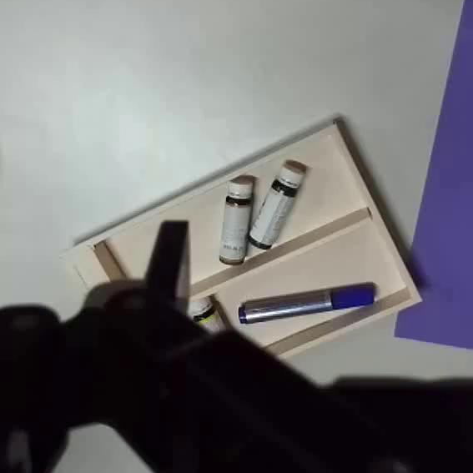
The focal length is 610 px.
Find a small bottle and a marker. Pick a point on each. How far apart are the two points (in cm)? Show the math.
Small bottle: at (278, 203), depth ~ 54.2 cm
Marker: at (263, 309), depth ~ 57.7 cm
Offset across the image ~ 10.3 cm
Depth offset = 57.7 - 54.2 = 3.5 cm
Distance = sqrt(offset across the image**2 + depth offset**2) = sqrt(10.3**2 + 3.5**2) = 10.9 cm
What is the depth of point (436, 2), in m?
0.509
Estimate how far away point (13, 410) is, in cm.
8.7
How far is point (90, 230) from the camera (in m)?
0.595
